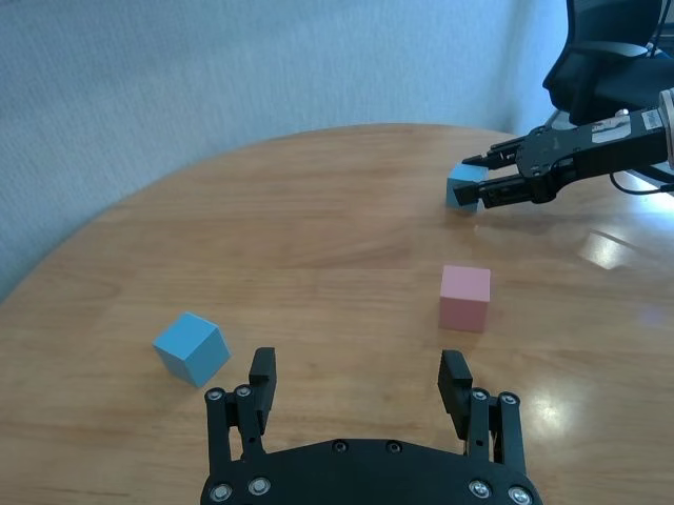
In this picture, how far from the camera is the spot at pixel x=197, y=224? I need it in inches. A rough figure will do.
About 17 inches.
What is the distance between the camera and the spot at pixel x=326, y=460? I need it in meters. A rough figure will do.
About 0.11 meters.
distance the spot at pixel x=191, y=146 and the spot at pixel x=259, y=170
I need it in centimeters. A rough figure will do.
About 11 centimeters.
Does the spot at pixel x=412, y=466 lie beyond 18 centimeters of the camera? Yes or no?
No.
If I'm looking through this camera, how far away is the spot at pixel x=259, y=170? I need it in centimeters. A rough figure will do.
About 50 centimeters.
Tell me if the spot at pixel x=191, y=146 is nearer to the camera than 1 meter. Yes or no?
Yes.
